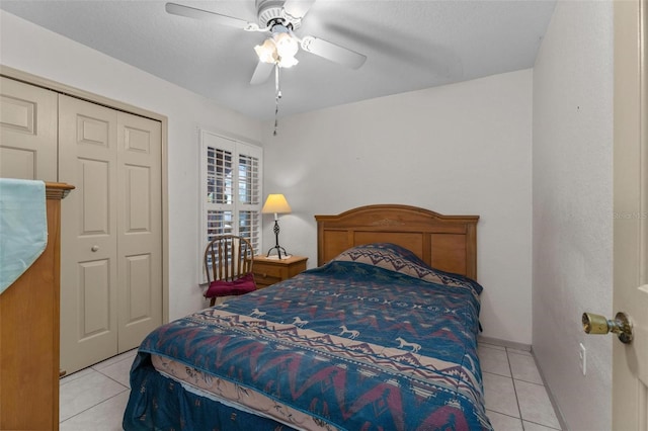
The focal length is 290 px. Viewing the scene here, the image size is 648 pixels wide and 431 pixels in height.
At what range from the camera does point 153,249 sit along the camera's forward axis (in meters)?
2.70

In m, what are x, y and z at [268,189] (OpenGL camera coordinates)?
(-0.75, 0.35, -3.91)

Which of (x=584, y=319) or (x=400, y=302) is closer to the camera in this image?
(x=584, y=319)

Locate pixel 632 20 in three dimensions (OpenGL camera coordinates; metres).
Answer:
(0.64, 0.40, -0.60)

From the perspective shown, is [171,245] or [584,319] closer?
[584,319]

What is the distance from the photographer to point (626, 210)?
62 cm

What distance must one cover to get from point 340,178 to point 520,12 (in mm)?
2069

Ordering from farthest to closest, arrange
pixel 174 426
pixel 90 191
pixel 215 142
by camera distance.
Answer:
pixel 215 142, pixel 90 191, pixel 174 426

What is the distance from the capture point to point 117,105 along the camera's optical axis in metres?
2.39

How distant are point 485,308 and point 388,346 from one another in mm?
1793

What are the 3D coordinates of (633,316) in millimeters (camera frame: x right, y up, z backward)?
(624, -203, -584)

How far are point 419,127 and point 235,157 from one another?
2116 millimetres

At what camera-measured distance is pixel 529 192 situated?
2.50 meters

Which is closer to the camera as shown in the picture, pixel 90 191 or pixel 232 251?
pixel 90 191

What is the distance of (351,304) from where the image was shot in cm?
196

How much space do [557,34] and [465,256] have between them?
5.77 ft

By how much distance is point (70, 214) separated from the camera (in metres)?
2.14

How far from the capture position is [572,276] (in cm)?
145

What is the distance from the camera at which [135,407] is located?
4.93 ft

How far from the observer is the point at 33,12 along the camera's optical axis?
184 cm

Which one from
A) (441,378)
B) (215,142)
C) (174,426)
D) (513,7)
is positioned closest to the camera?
(441,378)

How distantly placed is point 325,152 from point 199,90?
149 centimetres

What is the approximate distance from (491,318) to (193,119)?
3500 millimetres
